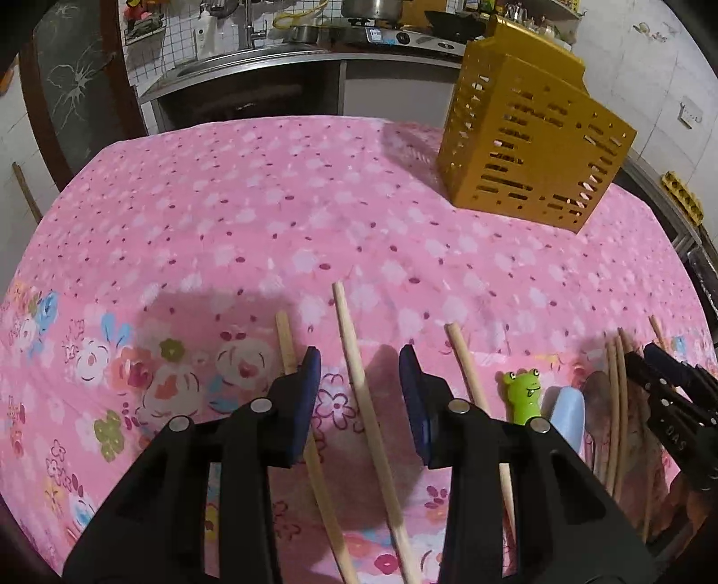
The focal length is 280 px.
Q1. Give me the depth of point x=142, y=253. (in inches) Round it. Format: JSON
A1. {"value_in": 6}

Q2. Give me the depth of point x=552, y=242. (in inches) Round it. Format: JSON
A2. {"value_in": 8}

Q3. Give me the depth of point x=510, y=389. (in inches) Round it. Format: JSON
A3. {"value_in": 5}

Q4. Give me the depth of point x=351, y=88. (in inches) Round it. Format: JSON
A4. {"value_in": 31}

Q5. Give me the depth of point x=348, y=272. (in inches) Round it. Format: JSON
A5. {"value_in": 6}

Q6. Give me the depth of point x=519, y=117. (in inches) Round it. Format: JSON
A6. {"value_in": 5}

